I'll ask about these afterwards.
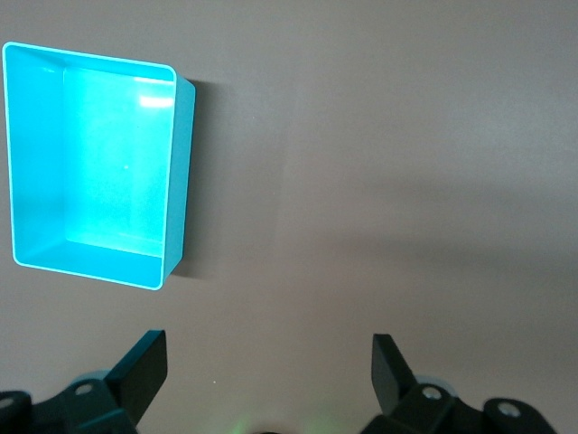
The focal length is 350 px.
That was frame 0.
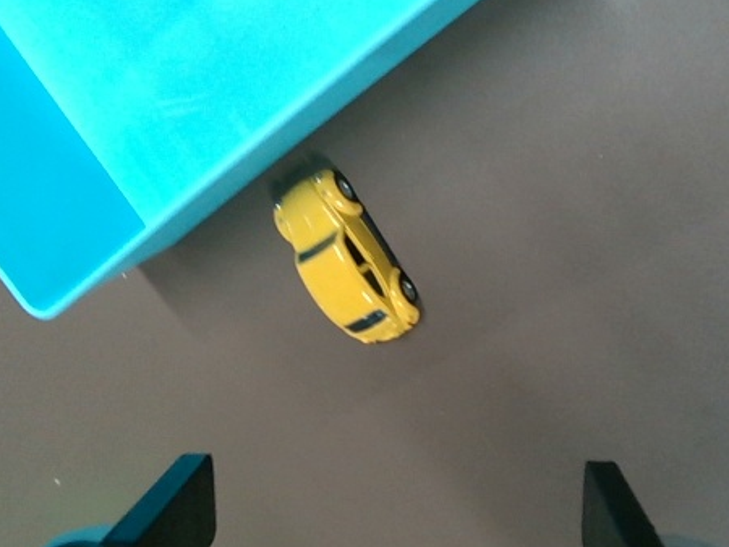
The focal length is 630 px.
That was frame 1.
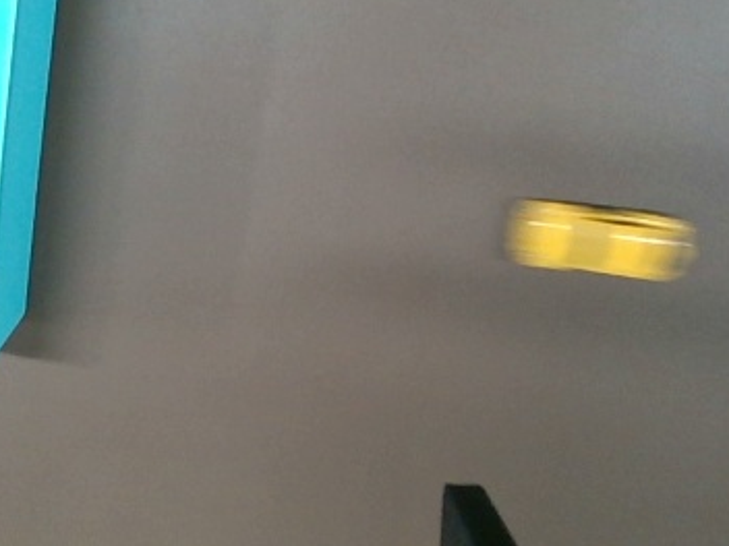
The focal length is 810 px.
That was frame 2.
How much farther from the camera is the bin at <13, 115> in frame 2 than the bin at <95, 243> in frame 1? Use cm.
13.2
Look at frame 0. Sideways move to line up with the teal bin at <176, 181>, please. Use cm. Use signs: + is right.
-16.6
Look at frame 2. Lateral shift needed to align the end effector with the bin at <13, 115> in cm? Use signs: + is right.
-14.5
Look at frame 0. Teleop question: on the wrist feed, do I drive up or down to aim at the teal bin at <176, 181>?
up
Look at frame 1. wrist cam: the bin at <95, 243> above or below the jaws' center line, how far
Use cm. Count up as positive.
5.2
